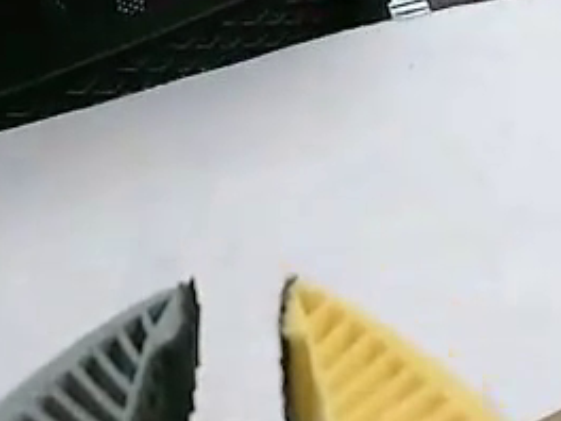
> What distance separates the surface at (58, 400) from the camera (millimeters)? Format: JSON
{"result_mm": 101}
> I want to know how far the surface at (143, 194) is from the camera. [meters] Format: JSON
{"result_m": 0.342}
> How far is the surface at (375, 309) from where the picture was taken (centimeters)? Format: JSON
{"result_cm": 29.8}
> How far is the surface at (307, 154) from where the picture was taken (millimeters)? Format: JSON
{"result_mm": 356}
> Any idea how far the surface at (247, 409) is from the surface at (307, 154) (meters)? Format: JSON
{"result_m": 0.114}
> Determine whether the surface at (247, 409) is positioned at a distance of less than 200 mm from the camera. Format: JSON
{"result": false}
